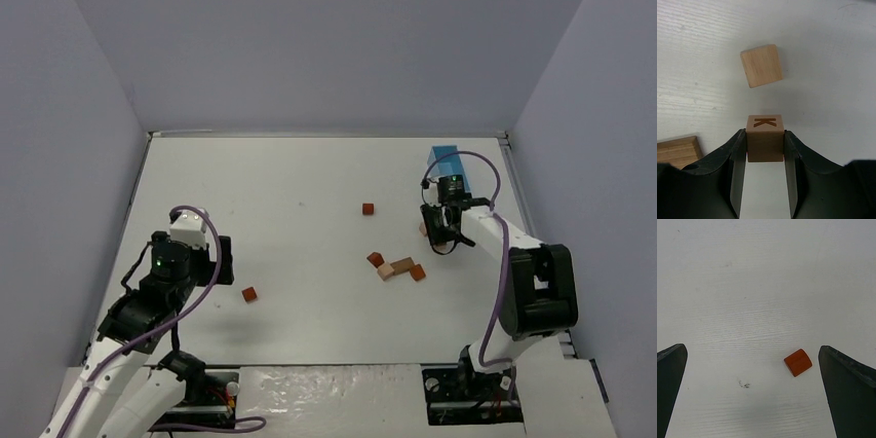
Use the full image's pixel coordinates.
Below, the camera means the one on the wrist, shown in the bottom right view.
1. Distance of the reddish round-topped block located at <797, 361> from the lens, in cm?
About 30.8 cm
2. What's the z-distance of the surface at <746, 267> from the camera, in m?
About 0.347 m
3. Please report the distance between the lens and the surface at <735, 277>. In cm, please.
About 34.4 cm
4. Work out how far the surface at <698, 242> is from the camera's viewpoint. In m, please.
About 0.352 m
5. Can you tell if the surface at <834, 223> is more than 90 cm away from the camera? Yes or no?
No
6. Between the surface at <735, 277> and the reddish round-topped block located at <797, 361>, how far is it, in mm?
About 157 mm
